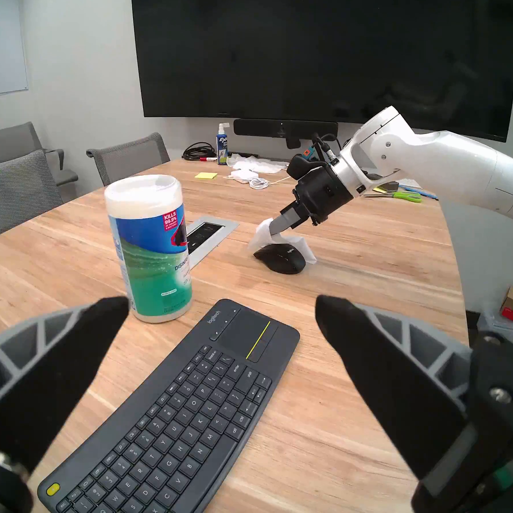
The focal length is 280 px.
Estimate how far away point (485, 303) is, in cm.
115.5
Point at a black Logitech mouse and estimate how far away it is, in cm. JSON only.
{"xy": [283, 258], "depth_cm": 53.3}
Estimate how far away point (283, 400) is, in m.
0.32
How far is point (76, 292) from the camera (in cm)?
50.7
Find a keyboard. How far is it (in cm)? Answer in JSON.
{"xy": [161, 456], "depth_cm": 24.6}
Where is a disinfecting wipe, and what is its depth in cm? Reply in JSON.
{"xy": [146, 203], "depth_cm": 34.6}
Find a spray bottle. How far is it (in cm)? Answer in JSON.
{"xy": [219, 136], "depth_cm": 127.1}
